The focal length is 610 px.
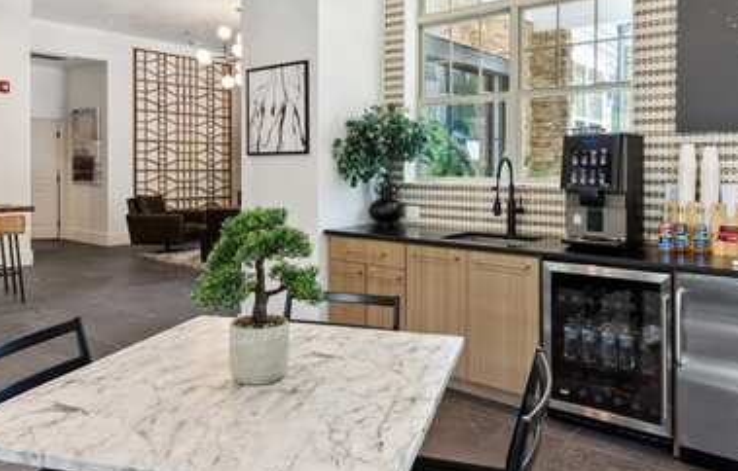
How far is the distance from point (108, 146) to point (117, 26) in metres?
1.95

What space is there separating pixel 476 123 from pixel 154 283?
4477mm

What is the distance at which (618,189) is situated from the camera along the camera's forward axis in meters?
3.18

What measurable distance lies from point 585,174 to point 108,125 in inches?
340

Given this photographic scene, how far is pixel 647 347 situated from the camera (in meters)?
3.03

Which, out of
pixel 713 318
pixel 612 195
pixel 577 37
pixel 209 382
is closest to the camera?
pixel 209 382

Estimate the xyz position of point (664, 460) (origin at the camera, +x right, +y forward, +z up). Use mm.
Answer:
(1409, 2963, -1055)

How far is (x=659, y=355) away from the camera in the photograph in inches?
117

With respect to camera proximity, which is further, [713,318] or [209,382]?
[713,318]

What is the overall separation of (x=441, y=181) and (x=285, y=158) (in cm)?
117

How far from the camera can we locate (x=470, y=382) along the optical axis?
3728 mm

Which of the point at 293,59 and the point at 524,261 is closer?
the point at 524,261

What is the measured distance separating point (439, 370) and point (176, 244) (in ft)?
28.8

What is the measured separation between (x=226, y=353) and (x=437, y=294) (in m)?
2.02

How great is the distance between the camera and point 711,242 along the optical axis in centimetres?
312

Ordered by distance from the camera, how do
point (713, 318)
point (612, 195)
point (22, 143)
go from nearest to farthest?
point (713, 318) → point (612, 195) → point (22, 143)

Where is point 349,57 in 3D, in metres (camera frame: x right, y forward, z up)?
(-0.14, 4.36, 1.32)

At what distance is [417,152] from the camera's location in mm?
4228

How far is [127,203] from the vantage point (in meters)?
9.76

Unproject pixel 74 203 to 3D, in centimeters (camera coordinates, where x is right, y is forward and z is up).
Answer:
(-511, 1072, 60)

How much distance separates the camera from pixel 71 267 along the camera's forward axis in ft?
27.0

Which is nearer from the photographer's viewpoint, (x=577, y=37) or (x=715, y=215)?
(x=715, y=215)

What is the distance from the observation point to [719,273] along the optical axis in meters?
2.68
